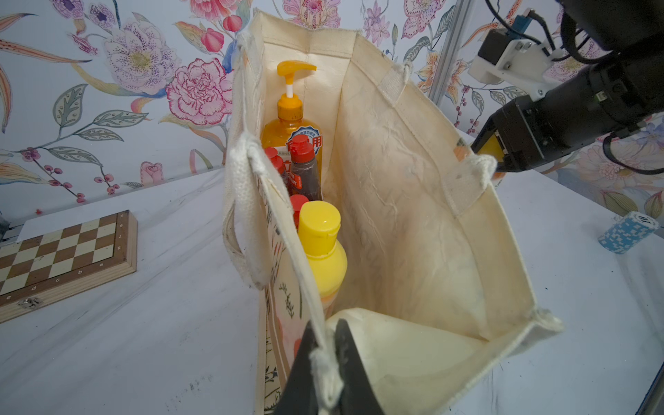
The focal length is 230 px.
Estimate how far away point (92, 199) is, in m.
0.522
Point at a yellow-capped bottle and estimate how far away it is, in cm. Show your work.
Position in the image: (319, 213)
Opposite edges: (315, 201), (331, 305)
Size in the image = √((331 - 315)² + (305 - 201)²) = 105 px
Real size ≈ 7.2 cm
Distance from the camera = focal length × real size / size in the image = 230 × 7.2 / 105 = 15.8 cm
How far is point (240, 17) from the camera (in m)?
0.474
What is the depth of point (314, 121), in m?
0.350
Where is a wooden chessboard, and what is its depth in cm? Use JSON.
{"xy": [56, 264], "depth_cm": 35.5}
